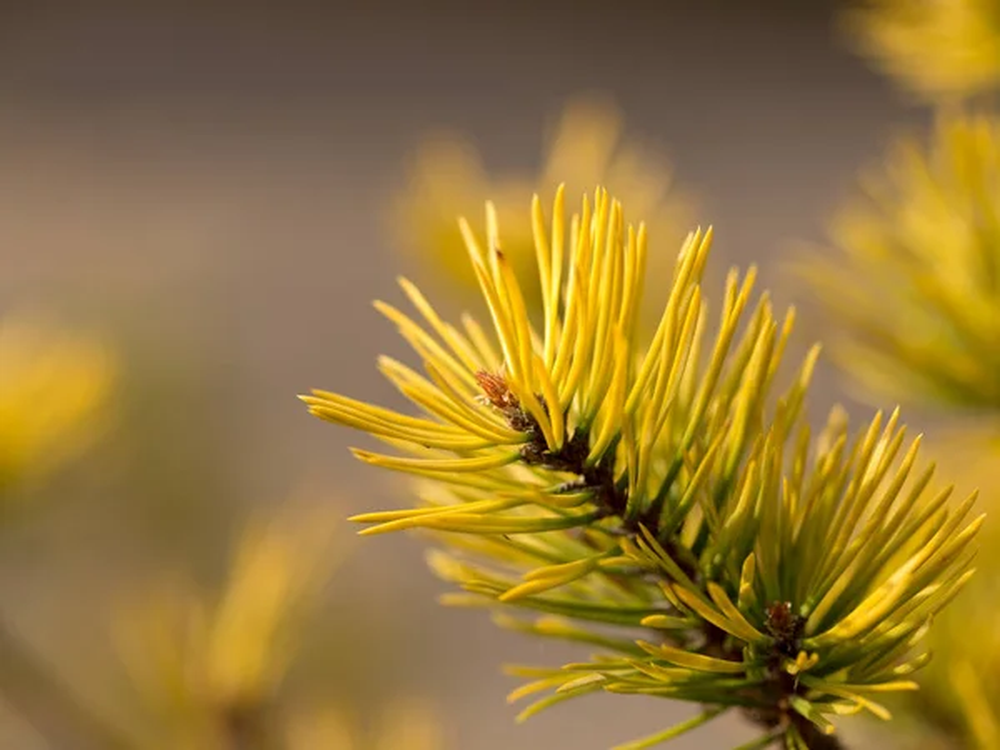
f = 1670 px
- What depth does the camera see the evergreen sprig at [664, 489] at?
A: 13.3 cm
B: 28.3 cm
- B
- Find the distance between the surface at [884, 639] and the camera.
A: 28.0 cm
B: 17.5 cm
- A
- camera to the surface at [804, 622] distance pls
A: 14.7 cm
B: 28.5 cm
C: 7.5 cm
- B
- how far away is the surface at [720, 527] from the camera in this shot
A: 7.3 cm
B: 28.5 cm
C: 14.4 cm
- B
